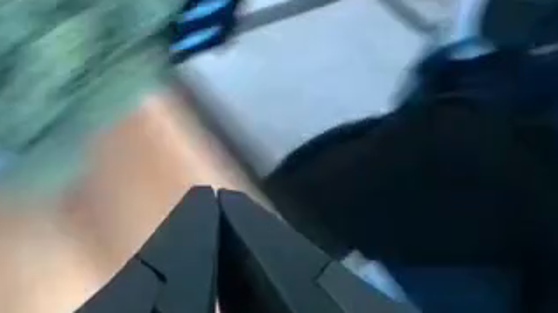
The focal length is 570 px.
What's the depth to the spot at pixel [16, 127]? Use m. Round it. Reply in plain English.
That's 0.19 metres.

What's the depth to the spot at pixel [111, 164]? Use m. Round it. Reply in plain English.
That's 0.30 metres.

What's the depth to the spot at pixel [194, 173]? Use m. Round it. Reply in plain English.
That's 0.32 metres.

What's the depth to the spot at pixel [46, 41]? Use m. Round it. Reply in plain English.
That's 0.18 metres.

What's the depth to the spot at pixel [85, 134]? Use m. Round it. Reply in plain English.
That's 0.21 metres.

What's the depth to the spot at pixel [321, 88]? Use m. Round it. Reply in plain English.
That's 1.69 metres.

